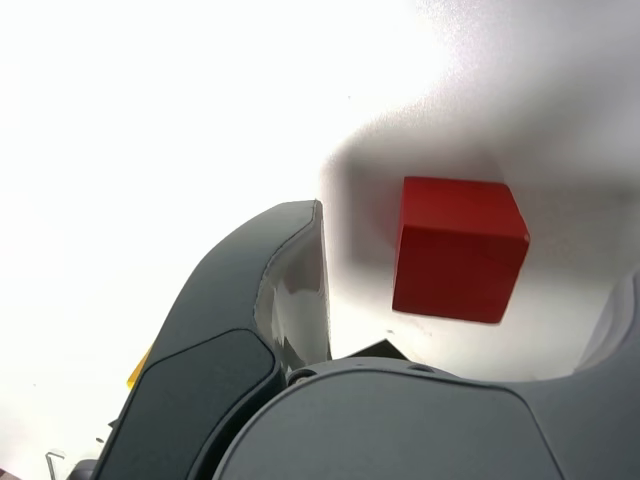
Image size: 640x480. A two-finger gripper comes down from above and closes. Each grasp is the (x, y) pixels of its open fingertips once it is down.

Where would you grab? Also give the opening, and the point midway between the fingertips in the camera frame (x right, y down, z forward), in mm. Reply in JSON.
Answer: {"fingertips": [[366, 228], [539, 236]], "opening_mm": 68, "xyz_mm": [54, -4, 159]}

